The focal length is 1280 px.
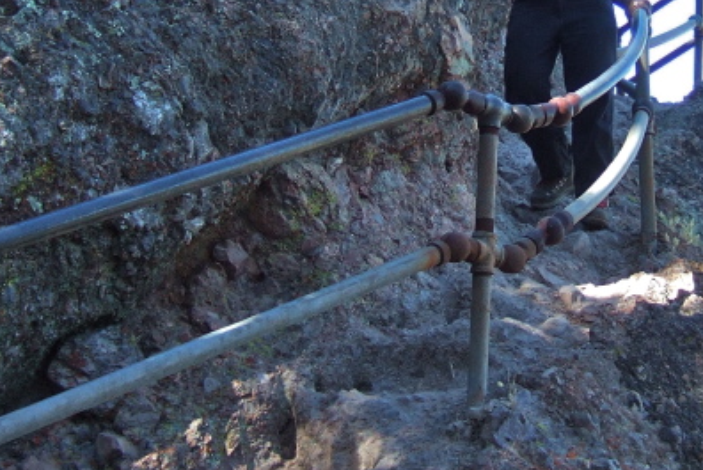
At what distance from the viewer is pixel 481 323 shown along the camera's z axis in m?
2.99

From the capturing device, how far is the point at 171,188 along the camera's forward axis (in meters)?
2.34

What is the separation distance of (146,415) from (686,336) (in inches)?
64.1

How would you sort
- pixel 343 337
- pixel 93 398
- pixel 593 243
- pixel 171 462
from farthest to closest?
pixel 593 243
pixel 343 337
pixel 171 462
pixel 93 398

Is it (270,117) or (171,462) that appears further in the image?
(270,117)

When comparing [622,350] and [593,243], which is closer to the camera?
[622,350]

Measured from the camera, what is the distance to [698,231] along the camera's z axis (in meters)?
5.28

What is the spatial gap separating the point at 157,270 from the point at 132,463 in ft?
1.89

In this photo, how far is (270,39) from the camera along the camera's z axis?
3666 millimetres

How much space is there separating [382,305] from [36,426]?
1.82 m

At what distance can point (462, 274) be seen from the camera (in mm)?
4152

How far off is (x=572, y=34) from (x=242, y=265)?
1.81 m

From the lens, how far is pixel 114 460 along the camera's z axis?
3.05 m

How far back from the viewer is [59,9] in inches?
130

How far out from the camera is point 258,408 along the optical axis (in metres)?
3.23

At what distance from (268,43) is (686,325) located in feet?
4.92

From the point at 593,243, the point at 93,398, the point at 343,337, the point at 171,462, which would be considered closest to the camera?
the point at 93,398

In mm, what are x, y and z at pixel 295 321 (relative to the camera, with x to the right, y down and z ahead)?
(-108, 169, 2493)

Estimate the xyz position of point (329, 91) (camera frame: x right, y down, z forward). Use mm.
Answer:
(-66, -434, 3884)

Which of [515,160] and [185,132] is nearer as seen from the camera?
[185,132]

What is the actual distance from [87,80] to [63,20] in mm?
187

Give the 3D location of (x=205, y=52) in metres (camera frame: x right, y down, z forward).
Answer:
(-0.40, -0.50, 3.50)

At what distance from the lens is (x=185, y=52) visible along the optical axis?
3461mm
